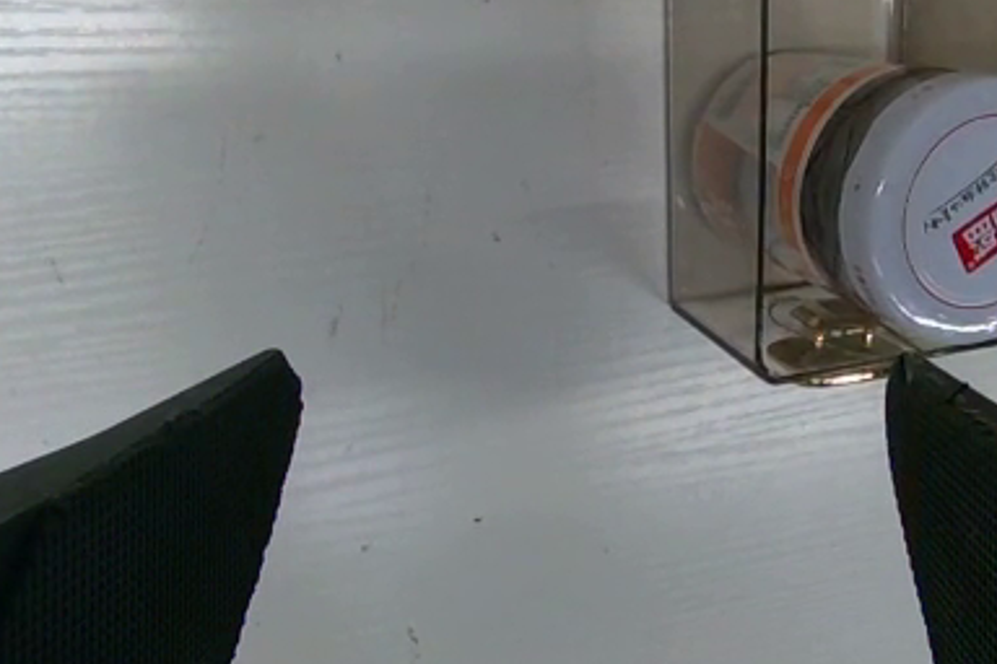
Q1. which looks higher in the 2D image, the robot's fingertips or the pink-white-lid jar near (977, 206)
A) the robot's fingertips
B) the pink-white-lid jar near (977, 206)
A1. B)

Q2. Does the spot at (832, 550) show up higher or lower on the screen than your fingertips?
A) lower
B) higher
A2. A)

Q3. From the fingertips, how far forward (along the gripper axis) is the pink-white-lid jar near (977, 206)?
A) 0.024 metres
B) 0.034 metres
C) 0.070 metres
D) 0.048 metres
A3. C)

